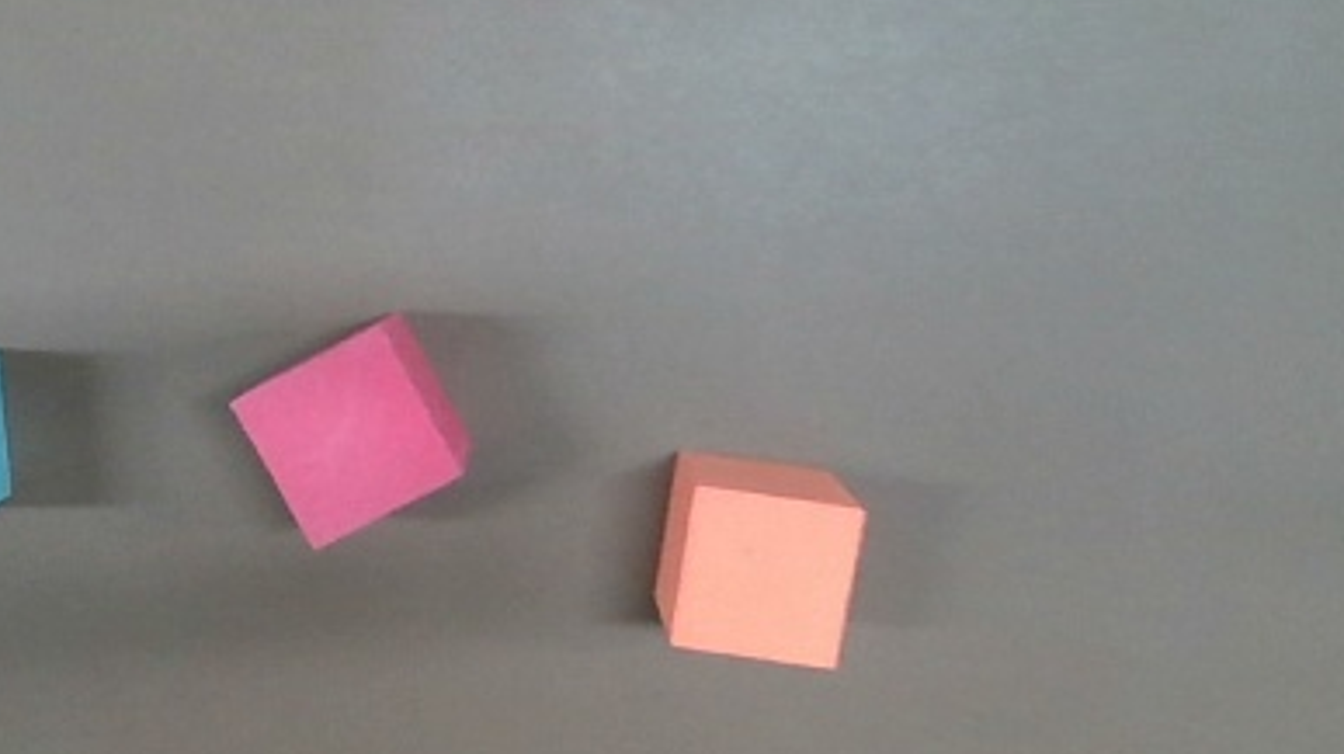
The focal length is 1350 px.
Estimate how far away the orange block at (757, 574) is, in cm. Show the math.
Real size ~ 7.0 cm
Opposite edges: (745, 654), (774, 465)
Apparent size = sqrt((774 - 745)**2 + (654 - 465)**2) = 191 px
Depth = focal length * real size / apparent size = 1350 * 7.0 / 191 = 49.5 cm
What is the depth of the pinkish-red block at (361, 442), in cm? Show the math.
Real size ~ 5.9 cm
Opposite edges: (315, 354), (396, 508)
Apparent size = sqrt((396 - 315)**2 + (508 - 354)**2) = 174 px
Depth = focal length * real size / apparent size = 1350 * 5.9 / 174 = 45.8 cm
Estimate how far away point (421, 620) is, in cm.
53.4
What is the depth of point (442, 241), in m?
0.504
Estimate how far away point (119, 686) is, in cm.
54.1
